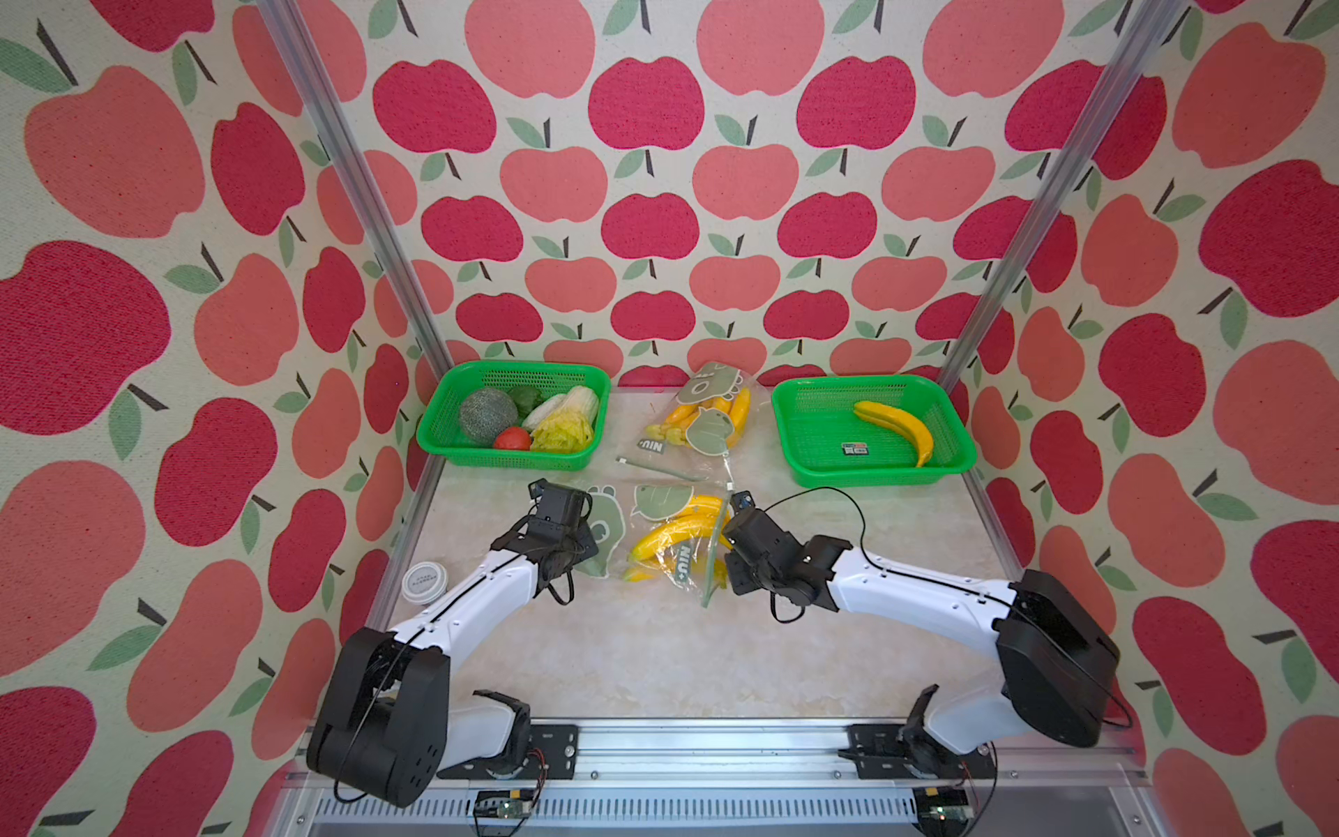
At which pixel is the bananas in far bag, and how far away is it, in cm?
(674, 428), 108.9 cm
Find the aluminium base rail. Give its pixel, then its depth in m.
(1061, 787), 0.787 m
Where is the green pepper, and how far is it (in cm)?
(525, 398), 115.0 cm
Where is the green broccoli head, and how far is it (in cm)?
(485, 412), 104.8 cm
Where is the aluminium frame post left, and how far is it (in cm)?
(386, 229), 94.2 cm
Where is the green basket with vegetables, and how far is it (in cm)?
(511, 413), 108.0 cm
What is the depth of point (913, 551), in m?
0.97
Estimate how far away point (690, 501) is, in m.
0.87
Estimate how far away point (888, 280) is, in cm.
105.1
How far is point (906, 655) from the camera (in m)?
0.85
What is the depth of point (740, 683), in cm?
82.2
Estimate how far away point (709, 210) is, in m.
0.95
